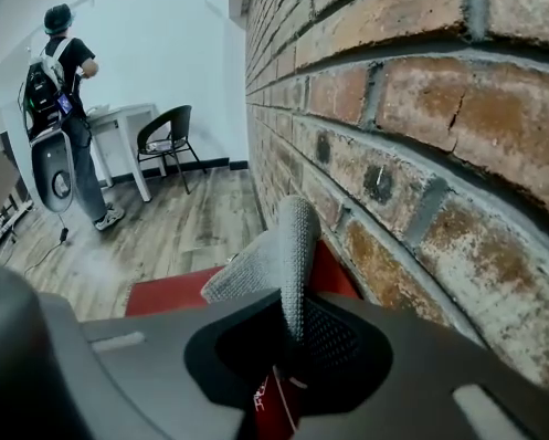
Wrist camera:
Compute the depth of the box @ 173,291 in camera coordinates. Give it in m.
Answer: 0.127 m.
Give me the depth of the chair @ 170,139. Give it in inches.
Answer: 47.0 in.
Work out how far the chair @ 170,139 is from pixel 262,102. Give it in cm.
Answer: 110.7 cm.
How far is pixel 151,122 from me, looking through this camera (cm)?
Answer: 92.0 cm.
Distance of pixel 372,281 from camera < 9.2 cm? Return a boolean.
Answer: False
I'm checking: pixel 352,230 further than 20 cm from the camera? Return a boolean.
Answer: False
